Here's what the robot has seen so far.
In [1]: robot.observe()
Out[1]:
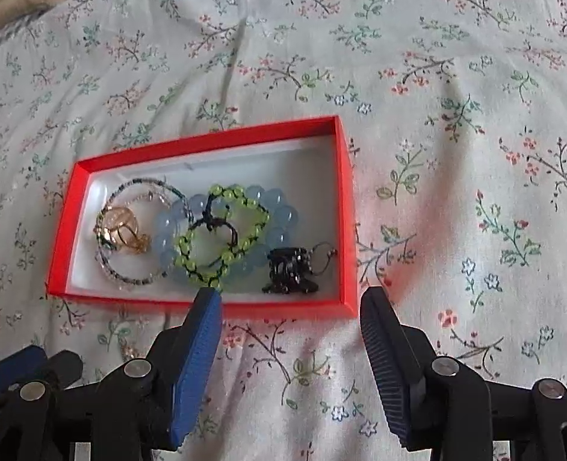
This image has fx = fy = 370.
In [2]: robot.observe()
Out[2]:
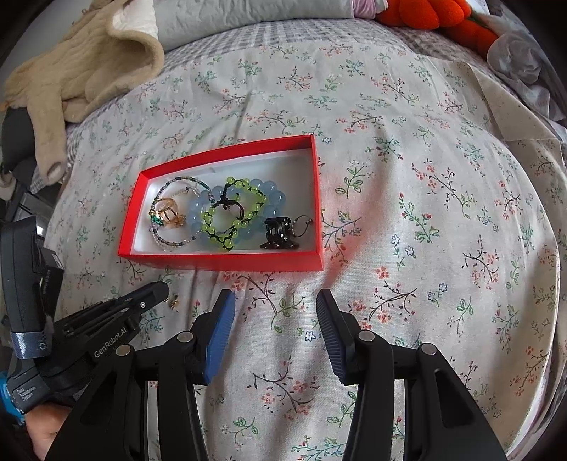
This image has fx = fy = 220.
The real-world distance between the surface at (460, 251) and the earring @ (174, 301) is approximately 28.1cm.
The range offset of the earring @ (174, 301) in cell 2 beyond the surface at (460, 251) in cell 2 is 4.7cm.
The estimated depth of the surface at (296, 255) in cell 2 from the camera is 12.5cm.
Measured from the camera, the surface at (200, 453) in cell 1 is 19.0cm away.
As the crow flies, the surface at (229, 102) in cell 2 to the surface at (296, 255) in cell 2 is 30.5cm.
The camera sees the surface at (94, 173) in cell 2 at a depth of 31.2cm.
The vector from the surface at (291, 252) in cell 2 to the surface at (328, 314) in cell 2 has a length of 4.4cm.
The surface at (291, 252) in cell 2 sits 12.5cm from the camera.
